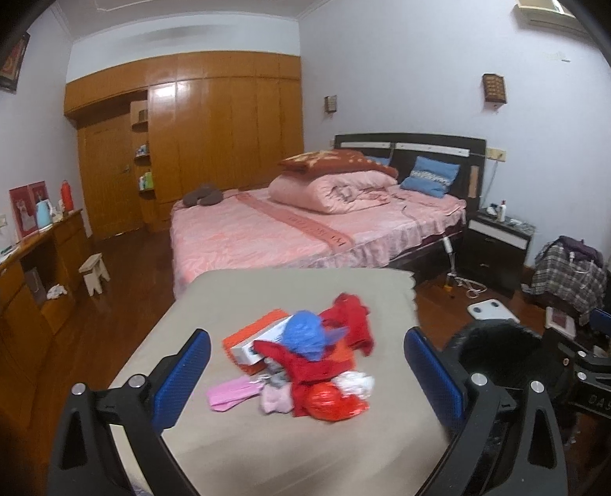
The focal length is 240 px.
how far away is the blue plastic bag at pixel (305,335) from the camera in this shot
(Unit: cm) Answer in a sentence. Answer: Looking through the camera, the blue plastic bag at pixel (305,335) is about 31 centimeters away.
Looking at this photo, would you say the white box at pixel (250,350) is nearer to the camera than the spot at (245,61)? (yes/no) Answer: yes
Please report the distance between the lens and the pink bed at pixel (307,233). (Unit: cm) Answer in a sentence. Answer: The z-distance from the camera to the pink bed at pixel (307,233) is 110 centimeters.
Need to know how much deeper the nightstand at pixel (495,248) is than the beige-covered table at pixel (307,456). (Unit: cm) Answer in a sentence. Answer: The depth gap between the beige-covered table at pixel (307,456) and the farther nightstand at pixel (495,248) is 100 centimeters.
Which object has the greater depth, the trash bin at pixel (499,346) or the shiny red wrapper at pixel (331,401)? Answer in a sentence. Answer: In this photo, of the trash bin at pixel (499,346) and the shiny red wrapper at pixel (331,401), the more distant one is the trash bin.
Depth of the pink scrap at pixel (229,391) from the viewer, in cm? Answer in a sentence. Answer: The distance between the lens and the pink scrap at pixel (229,391) is 29 centimeters.
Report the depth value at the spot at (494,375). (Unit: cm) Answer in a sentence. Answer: Looking through the camera, the spot at (494,375) is about 35 centimeters away.
